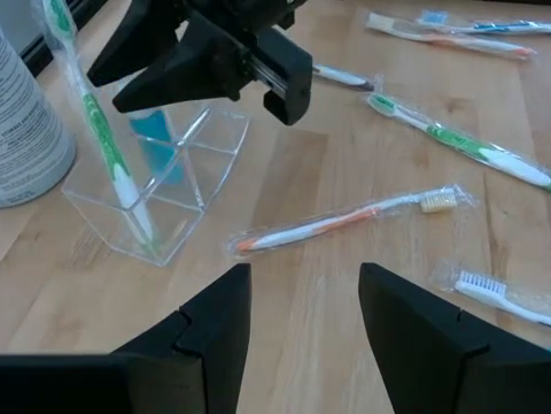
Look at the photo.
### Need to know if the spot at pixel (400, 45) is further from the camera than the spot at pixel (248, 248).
yes

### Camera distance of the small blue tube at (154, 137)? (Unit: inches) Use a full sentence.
Measured from the camera, the small blue tube at (154, 137) is 11.0 inches away.

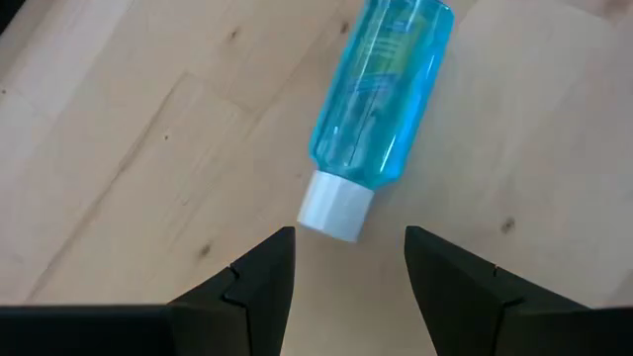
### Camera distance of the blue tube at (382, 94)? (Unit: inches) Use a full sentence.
Measured from the camera, the blue tube at (382, 94) is 4.2 inches away.

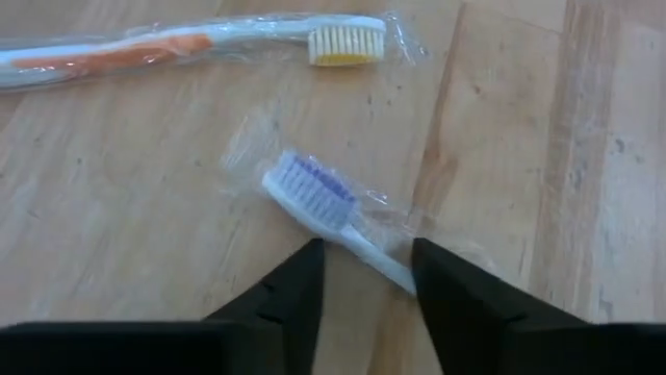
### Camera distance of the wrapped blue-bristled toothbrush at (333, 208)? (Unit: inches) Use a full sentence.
Measured from the camera, the wrapped blue-bristled toothbrush at (333, 208) is 4.4 inches away.

